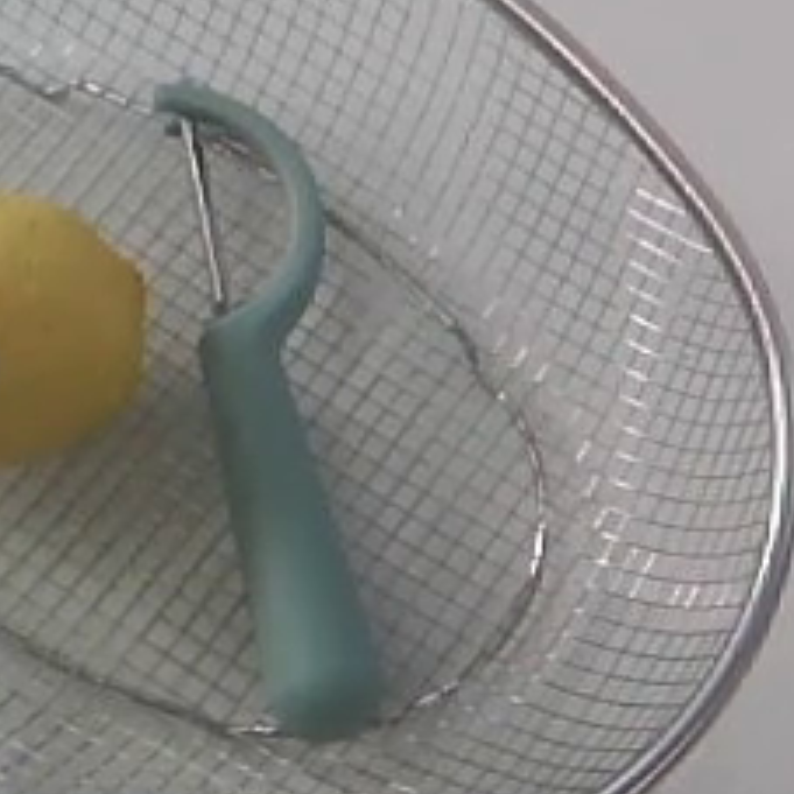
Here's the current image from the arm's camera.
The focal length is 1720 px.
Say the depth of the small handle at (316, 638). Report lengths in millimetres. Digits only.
339
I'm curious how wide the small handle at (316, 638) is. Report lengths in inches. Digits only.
0.8
